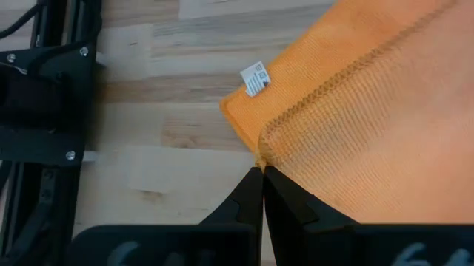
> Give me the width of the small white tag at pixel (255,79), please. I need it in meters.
0.021 m
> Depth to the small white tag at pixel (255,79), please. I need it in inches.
8.4 in
